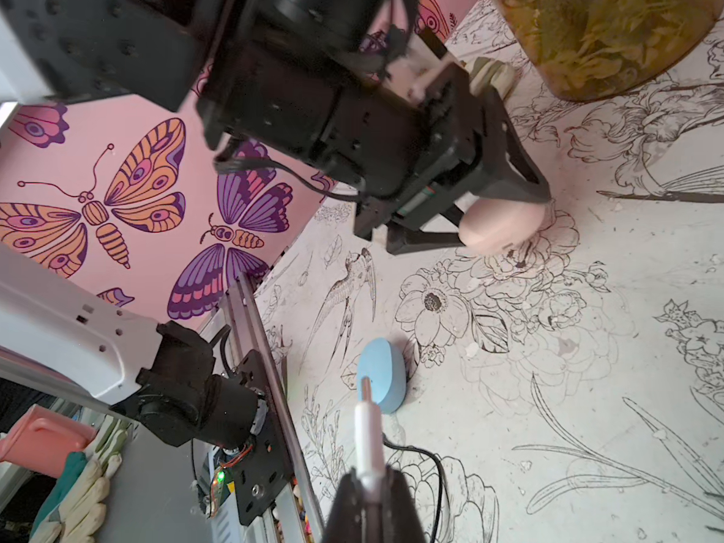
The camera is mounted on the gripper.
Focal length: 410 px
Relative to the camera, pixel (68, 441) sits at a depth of 78.9 cm.
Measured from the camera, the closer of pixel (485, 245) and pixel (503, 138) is pixel (503, 138).
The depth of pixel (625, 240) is 27.9 cm.
